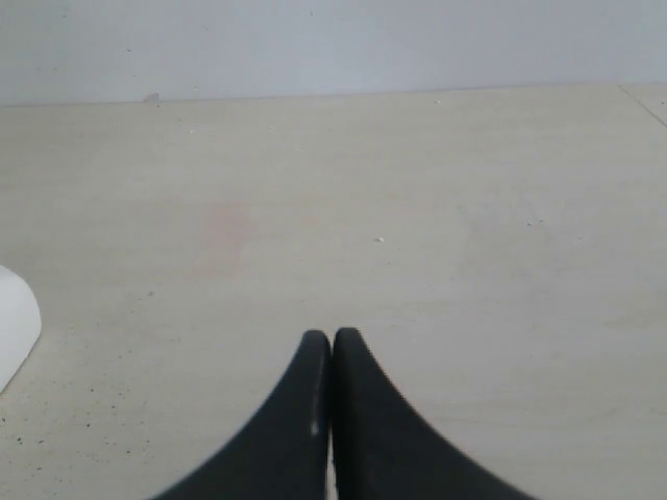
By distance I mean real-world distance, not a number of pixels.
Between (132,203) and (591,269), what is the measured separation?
0.399 meters

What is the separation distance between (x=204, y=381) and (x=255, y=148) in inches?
12.07

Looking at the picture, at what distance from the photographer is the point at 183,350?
0.342 m

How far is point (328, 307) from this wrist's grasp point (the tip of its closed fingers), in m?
0.250

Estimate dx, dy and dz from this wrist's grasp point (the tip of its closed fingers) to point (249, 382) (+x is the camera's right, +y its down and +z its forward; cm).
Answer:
(-5.1, 6.5, 20.0)

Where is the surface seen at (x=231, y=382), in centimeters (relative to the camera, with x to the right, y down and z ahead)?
(-6.2, 9.7, 32.0)

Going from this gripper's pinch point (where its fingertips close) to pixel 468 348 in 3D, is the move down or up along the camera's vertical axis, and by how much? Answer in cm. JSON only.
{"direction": "down", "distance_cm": 4.7}

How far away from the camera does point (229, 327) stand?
0.357 m

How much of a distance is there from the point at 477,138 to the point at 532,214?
146 millimetres

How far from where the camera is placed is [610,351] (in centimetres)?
33.1

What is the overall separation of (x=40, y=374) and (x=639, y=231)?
459 mm

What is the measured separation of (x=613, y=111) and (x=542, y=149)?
0.139 m

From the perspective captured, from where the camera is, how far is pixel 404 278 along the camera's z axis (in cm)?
39.1

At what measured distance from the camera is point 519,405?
0.301 meters

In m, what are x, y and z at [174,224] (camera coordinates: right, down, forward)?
(-0.140, -0.002, 0.458)

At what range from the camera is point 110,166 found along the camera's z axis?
546 mm

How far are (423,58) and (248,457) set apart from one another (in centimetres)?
64.1

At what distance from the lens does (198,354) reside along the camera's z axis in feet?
1.113

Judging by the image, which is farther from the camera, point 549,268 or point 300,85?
point 300,85

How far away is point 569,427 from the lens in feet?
0.949

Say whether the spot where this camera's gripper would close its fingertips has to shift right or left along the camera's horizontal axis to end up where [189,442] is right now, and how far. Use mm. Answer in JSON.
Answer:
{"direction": "left", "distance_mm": 80}

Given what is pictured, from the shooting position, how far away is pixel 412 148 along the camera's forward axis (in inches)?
21.89

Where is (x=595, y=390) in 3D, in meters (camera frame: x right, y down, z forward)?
(0.157, 0.097, 0.308)

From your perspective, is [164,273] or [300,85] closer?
[164,273]

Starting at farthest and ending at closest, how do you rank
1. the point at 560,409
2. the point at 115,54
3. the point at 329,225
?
1. the point at 115,54
2. the point at 329,225
3. the point at 560,409

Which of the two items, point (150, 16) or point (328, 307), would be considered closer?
point (328, 307)

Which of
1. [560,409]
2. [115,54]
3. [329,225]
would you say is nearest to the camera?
[560,409]
